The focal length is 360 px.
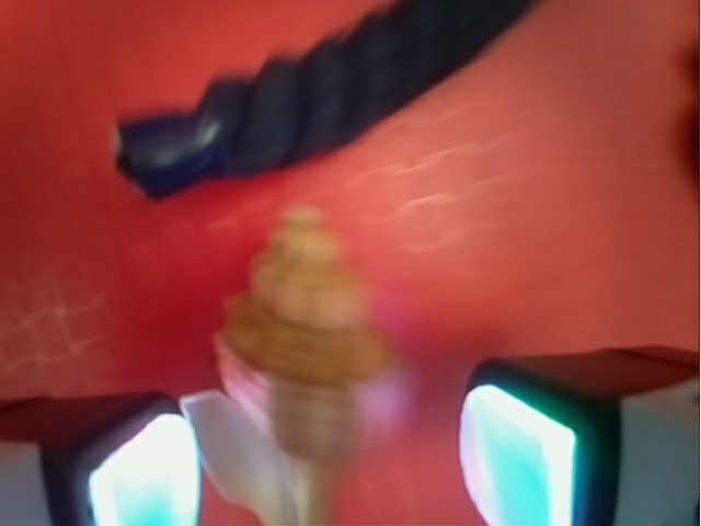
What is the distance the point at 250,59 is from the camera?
2.74 inches

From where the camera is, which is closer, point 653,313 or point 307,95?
point 307,95

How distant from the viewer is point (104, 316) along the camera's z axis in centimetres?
7.3

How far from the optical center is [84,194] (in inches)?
2.71

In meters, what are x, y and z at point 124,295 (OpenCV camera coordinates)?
(-0.043, 0.006, 0.073)

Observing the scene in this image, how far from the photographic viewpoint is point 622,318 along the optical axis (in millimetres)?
87

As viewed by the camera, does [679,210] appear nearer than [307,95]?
No

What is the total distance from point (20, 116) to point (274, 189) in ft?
0.174

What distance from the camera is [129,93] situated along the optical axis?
6.8 cm

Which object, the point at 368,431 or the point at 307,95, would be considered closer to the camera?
the point at 307,95

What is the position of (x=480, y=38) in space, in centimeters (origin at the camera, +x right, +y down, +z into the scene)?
(2.9, -4.6, 6.9)

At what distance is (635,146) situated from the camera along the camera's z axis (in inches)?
3.19

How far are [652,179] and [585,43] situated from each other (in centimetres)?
3.7

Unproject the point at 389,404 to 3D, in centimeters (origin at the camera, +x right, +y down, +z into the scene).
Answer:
(1.3, 3.2, 8.3)

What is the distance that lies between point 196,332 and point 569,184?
8.9 centimetres

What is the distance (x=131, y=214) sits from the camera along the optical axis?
0.232 ft

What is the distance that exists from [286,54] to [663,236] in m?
0.101

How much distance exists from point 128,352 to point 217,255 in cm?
2.8

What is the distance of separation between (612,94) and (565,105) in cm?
1.4

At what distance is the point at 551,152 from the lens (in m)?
0.079

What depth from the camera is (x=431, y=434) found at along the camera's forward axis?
85mm
